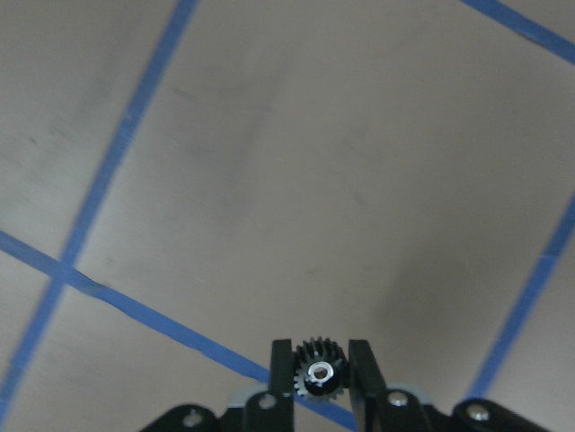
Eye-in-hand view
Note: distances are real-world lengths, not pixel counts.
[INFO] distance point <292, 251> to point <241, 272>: 3.1 cm
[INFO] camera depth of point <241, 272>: 23.7 cm
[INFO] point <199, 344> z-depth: 24.0 cm
